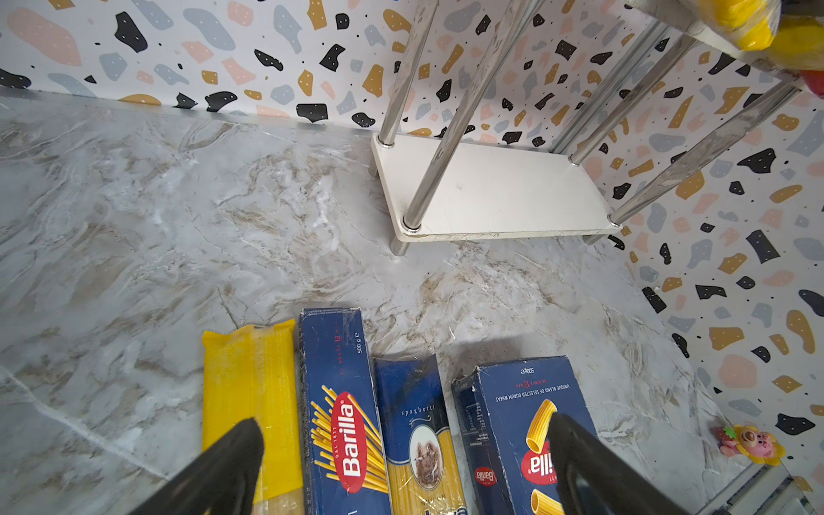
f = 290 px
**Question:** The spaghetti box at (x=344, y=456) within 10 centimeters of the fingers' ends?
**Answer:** No.

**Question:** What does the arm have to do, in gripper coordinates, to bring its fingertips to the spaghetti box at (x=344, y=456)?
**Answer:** Left by 5.9 centimeters, down by 18.4 centimeters, forward by 10.6 centimeters.

